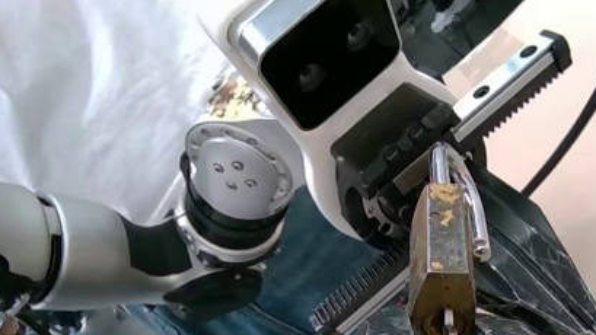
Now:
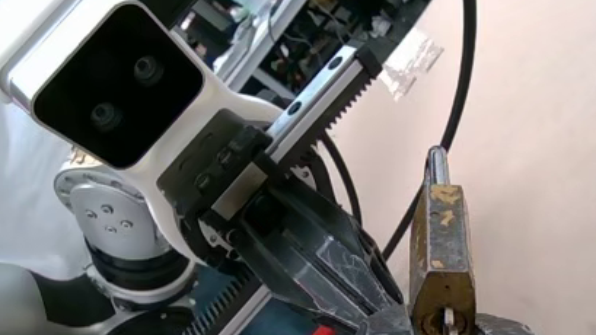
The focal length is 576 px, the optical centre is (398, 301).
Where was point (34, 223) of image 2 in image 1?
[104, 168]
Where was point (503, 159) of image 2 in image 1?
out of view
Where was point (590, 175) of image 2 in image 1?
out of view
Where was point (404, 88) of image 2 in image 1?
hidden
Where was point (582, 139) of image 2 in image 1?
out of view
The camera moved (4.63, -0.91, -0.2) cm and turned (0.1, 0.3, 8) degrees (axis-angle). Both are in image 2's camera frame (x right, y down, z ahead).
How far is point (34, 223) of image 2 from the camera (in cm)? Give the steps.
In image 1: (104, 168)
Lens distortion: too large to triangulate
Depth: about 48.7 cm
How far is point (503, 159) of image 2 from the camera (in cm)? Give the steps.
In image 1: out of view, so can't triangulate
Depth: about 34.5 cm
